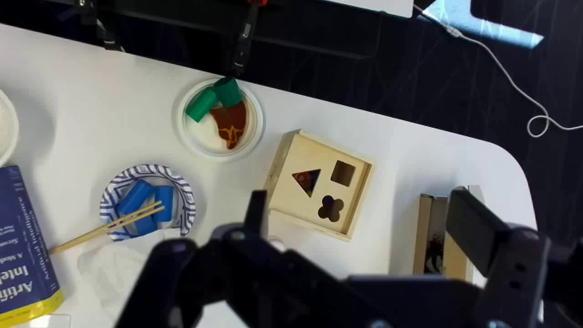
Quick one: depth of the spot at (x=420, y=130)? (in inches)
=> In camera coordinates, the spot at (x=420, y=130) has a depth of 28.8 in.
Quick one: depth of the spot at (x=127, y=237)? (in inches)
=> In camera coordinates, the spot at (x=127, y=237) has a depth of 22.8 in.
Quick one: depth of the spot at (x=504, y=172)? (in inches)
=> In camera coordinates, the spot at (x=504, y=172) has a depth of 31.2 in.
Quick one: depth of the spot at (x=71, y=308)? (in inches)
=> In camera coordinates, the spot at (x=71, y=308) has a depth of 22.8 in.
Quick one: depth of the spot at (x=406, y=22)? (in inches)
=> In camera coordinates, the spot at (x=406, y=22) has a depth of 64.9 in.
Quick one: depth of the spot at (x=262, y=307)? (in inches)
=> In camera coordinates, the spot at (x=262, y=307) has a depth of 3.9 in.
